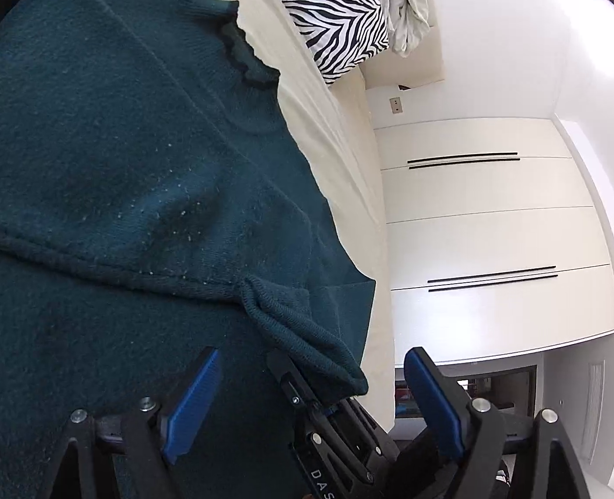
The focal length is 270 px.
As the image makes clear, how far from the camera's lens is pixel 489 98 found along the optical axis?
168.5 cm

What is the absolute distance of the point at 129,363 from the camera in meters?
0.09

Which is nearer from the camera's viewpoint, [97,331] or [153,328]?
[97,331]

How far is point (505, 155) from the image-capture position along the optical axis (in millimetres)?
1725

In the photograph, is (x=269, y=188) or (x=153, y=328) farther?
(x=269, y=188)

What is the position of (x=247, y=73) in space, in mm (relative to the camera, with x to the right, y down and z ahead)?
(-52, -155, 195)

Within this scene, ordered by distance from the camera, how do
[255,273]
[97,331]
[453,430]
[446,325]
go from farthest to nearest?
[446,325] > [255,273] > [97,331] > [453,430]

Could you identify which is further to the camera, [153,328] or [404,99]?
[404,99]

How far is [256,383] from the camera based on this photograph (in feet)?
0.55

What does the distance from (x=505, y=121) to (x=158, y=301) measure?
2846 millimetres

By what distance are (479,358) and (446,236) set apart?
893 mm

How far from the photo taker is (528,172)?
62.89 inches

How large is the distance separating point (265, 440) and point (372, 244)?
1.931ft

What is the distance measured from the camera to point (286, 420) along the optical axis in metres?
0.19

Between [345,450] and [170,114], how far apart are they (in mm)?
204

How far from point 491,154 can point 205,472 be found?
251.2 centimetres

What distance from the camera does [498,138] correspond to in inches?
70.51

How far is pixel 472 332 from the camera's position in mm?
1461

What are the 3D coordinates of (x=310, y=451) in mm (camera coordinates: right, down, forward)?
(1, 97, 102)

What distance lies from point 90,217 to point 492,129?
107.19 inches

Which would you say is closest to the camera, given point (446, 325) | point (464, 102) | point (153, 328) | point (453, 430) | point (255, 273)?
point (453, 430)

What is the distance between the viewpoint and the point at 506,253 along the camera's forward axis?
151.0cm

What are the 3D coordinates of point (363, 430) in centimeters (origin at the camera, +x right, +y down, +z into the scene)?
(3.5, 11.2, 13.6)
